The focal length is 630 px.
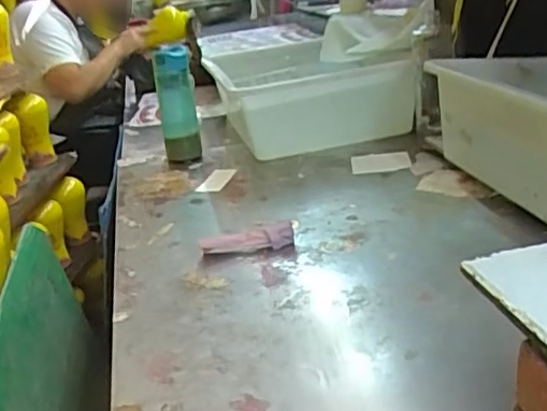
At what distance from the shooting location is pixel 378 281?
691mm

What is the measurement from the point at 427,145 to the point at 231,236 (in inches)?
15.29

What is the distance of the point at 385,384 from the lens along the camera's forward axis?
552 millimetres

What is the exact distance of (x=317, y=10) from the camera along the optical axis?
108.1 cm

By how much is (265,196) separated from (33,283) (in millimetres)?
339

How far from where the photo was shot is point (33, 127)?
1289 mm

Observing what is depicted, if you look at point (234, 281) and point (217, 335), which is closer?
point (217, 335)

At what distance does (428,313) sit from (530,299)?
0.212 metres

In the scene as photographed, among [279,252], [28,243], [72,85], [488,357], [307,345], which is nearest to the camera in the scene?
[488,357]

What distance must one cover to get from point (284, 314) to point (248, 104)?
402 millimetres

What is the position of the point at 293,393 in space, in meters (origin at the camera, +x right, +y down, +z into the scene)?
(0.018, 0.164, 0.550)

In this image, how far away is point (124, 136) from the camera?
1265 millimetres

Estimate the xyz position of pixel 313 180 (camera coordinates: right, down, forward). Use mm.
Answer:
(61, -39, 967)

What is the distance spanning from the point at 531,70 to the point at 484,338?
41.7 cm

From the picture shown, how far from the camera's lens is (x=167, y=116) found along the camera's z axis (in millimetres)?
1167

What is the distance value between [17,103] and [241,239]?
2.366 feet

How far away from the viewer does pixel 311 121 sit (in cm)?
102.0

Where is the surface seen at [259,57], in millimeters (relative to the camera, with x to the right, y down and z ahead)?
(-24, -252, 1070)

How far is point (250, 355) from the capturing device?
606mm

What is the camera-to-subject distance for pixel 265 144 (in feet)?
3.515

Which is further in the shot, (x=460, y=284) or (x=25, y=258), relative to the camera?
(x=25, y=258)

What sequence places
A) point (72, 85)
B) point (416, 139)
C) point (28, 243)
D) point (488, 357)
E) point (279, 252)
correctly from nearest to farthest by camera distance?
point (488, 357) → point (279, 252) → point (28, 243) → point (416, 139) → point (72, 85)
